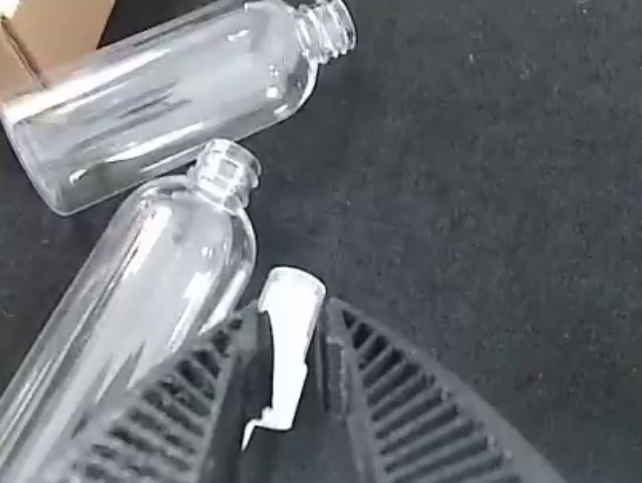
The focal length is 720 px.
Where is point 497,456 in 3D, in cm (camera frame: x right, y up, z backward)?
(2.4, -2.9, -9.7)

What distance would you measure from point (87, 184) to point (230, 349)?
4.74 inches

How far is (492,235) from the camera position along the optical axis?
224 mm

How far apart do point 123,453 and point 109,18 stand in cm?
21.8

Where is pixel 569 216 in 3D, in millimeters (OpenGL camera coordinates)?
(79, 8, -225)

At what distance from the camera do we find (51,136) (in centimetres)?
21.6

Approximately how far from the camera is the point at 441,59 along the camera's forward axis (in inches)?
10.09

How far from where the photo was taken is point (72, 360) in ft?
0.569

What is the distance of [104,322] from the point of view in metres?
0.175

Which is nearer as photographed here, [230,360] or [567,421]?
[230,360]

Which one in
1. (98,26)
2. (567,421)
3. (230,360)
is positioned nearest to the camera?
(230,360)

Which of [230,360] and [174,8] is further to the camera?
[174,8]

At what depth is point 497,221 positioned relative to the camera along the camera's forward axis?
22.6cm

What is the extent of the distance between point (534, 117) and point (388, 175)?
2.14 inches

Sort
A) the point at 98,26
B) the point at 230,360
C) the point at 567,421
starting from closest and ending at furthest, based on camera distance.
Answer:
the point at 230,360
the point at 567,421
the point at 98,26

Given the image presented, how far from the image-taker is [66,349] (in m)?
0.175

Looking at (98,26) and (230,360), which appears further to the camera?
(98,26)

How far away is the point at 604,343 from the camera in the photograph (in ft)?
0.677

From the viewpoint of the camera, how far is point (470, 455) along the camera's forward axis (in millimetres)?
98

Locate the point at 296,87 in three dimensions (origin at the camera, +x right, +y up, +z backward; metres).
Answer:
(-0.008, 0.048, -0.226)

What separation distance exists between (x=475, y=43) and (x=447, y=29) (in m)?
0.012

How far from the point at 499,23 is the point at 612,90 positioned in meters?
0.048

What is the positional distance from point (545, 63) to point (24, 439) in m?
0.201
